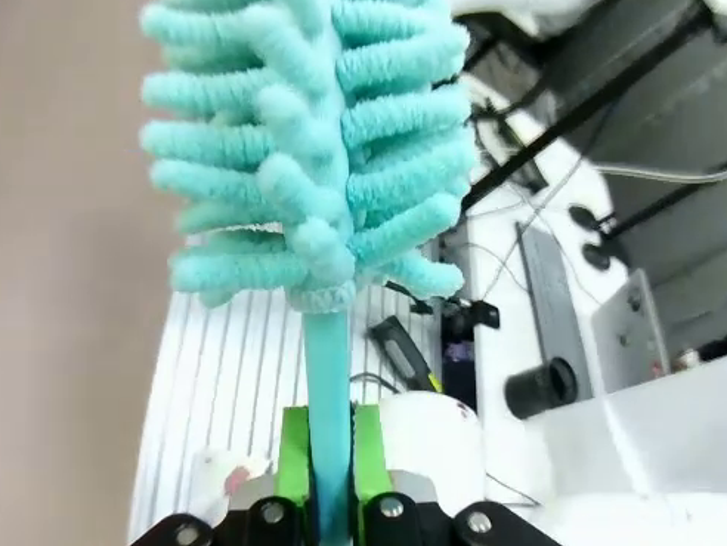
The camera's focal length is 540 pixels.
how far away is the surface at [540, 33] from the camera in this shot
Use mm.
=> 2045 millimetres.
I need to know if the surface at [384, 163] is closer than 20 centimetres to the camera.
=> Yes.
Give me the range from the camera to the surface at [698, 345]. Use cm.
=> 228 centimetres.
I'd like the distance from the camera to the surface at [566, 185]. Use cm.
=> 131 centimetres.
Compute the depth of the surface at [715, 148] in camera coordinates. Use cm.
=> 241 centimetres.
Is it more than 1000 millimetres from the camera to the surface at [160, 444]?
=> No.
